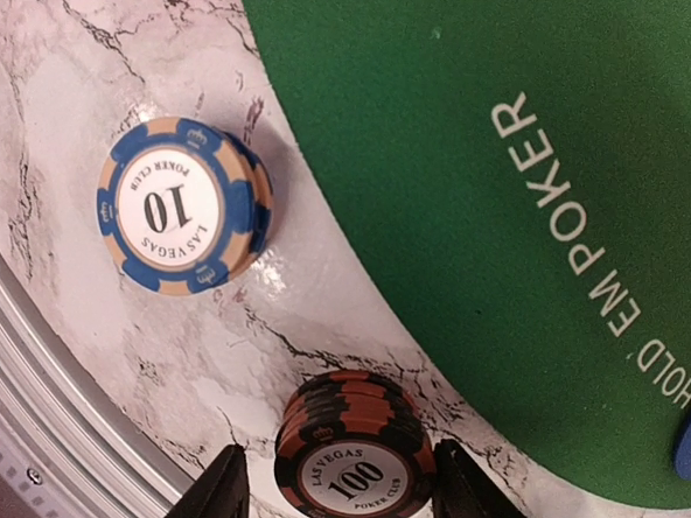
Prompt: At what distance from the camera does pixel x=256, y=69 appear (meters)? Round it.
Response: roughly 0.09 meters

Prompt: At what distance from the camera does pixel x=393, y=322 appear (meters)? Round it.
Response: roughly 0.10 meters

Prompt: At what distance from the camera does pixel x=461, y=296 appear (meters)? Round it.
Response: roughly 0.09 meters

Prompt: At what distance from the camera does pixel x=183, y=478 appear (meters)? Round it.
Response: roughly 0.12 meters

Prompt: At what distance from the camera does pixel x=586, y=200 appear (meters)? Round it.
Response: roughly 0.09 meters

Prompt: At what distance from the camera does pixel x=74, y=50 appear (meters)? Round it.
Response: roughly 0.09 meters

